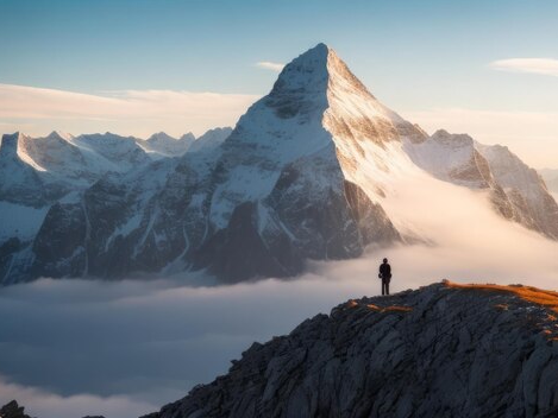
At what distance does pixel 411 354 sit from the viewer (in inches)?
2111

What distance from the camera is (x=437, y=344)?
5262 centimetres

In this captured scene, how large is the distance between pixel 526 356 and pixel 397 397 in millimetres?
9644

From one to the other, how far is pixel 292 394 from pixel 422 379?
36.0 feet

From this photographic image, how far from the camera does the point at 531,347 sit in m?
45.6

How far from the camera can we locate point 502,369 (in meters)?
46.1

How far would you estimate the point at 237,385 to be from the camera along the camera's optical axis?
63646 mm

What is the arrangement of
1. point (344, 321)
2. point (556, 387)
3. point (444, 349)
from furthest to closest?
1. point (344, 321)
2. point (444, 349)
3. point (556, 387)

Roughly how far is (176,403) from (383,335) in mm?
21668

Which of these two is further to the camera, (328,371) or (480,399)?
(328,371)

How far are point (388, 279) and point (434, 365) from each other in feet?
68.0

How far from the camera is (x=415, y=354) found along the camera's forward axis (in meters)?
53.3

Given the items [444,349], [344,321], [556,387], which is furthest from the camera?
[344,321]

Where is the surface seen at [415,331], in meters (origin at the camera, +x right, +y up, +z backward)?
(9.78, -8.81, -55.57)

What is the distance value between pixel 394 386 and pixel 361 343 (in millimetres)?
5915

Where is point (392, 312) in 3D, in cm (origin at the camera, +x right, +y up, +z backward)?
(878, -809, -6042)

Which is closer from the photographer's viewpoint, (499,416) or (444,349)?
(499,416)

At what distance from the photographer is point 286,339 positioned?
66.7 meters

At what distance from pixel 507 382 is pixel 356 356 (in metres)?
13.2

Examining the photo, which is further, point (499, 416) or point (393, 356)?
point (393, 356)

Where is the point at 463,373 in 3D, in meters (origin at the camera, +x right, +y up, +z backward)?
(11.58, -10.35, -48.68)

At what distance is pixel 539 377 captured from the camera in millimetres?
42937

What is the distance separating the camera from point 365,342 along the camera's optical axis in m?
57.4
